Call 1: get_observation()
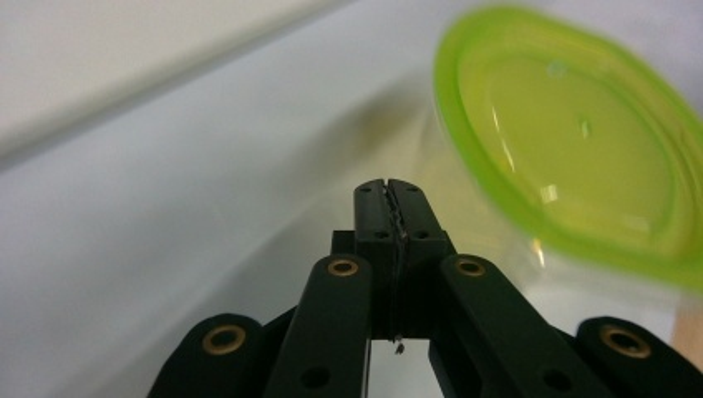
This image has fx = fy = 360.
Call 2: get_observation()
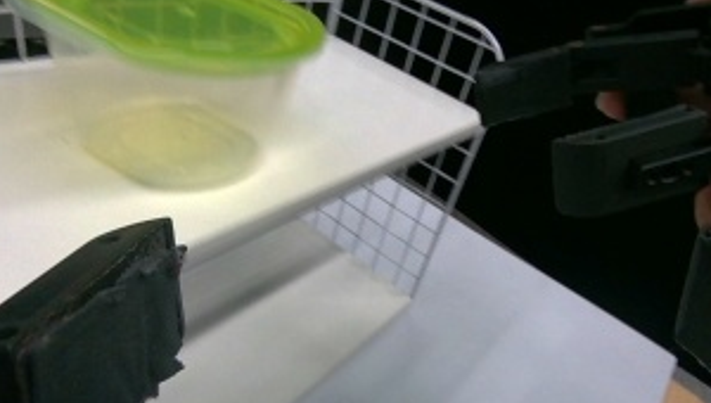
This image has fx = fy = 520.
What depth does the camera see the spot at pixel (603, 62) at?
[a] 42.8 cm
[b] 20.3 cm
b
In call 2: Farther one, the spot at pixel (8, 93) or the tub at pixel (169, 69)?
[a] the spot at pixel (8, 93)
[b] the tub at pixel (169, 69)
a
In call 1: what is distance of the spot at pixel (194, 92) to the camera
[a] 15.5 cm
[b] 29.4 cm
a
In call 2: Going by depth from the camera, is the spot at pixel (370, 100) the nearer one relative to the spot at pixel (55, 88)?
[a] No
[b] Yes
a
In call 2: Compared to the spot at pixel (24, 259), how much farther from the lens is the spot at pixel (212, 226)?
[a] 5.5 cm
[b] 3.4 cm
b
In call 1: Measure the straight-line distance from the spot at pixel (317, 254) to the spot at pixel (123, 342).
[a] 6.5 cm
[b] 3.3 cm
a
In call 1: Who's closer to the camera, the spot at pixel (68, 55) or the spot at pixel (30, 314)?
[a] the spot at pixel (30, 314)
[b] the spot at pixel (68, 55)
a
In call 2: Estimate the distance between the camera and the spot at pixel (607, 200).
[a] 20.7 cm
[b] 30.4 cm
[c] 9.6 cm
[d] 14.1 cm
d
